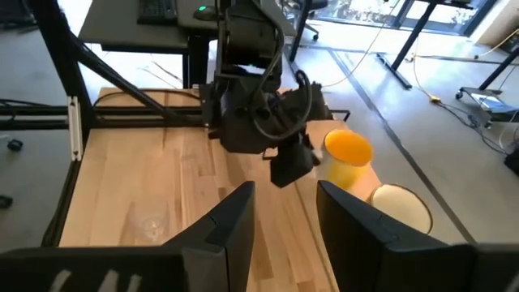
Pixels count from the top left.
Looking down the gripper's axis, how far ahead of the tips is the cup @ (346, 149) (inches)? Looks like 13.0 inches.
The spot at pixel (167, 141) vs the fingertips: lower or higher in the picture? The spot at pixel (167, 141) is higher in the picture.
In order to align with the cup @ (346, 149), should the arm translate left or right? My answer: right.
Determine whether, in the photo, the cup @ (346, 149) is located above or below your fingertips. The cup @ (346, 149) appears above the fingertips in the photo.
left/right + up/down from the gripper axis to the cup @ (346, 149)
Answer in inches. Move 5.2 inches right and 4.3 inches down.
